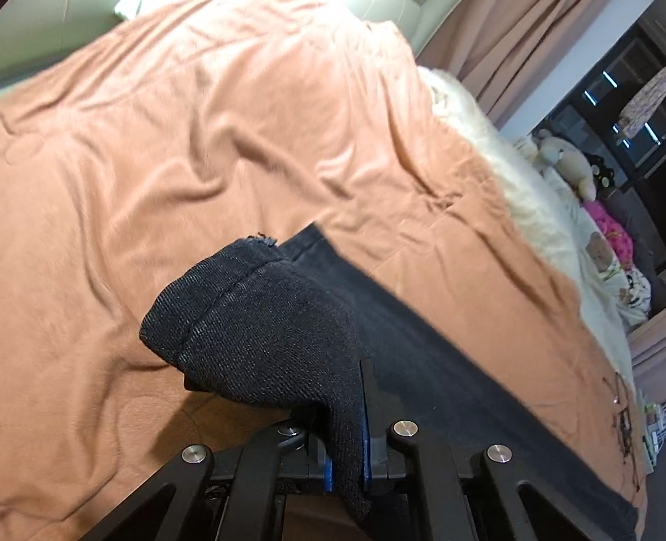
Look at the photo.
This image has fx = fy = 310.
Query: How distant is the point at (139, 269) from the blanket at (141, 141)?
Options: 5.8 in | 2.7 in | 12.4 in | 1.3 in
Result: 5.8 in
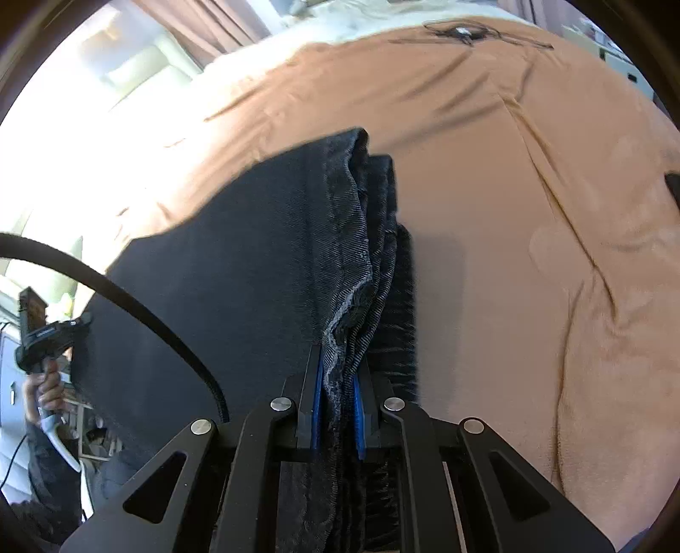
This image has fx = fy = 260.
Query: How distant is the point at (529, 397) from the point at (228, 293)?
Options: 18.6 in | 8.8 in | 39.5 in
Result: 8.8 in
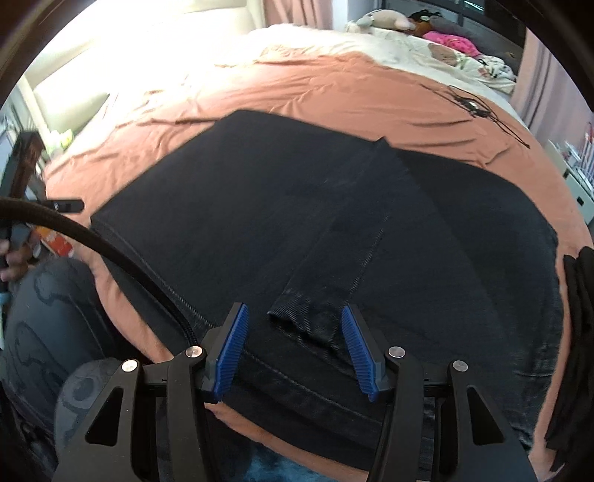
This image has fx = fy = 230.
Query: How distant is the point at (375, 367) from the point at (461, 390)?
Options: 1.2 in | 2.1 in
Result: 1.2 in
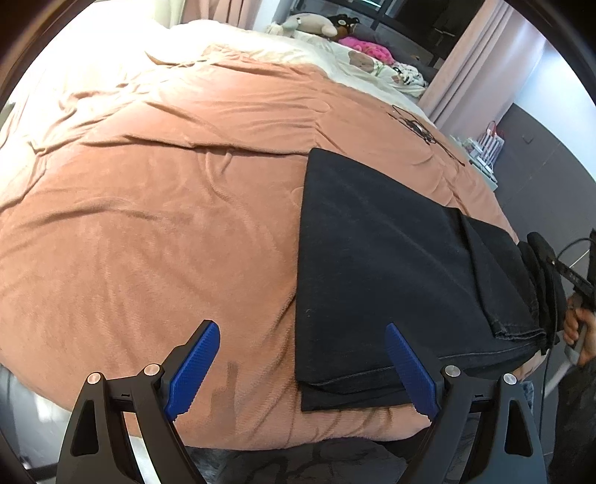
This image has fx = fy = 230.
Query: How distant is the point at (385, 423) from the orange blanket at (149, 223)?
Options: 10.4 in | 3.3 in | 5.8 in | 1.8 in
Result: 10.4 in
